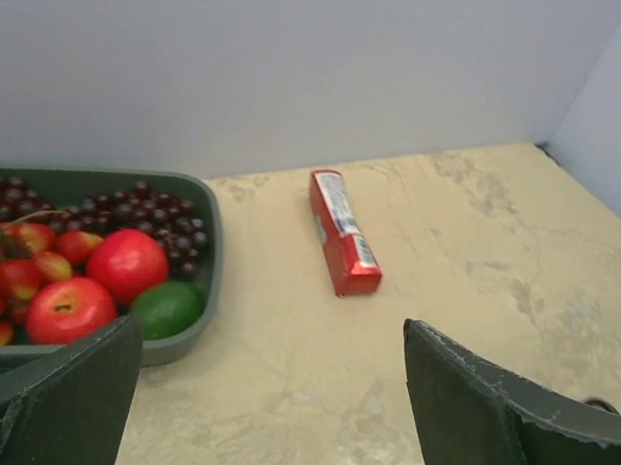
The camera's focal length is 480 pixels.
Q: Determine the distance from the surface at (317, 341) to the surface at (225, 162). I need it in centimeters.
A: around 30.7 centimeters
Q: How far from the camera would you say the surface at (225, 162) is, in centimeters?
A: around 68.6 centimeters
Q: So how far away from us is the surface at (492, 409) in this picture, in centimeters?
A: around 8.4 centimeters
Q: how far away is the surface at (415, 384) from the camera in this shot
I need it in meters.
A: around 0.134 meters
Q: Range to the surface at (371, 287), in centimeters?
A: around 56.4 centimeters
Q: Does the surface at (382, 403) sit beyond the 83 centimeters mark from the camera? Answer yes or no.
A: no
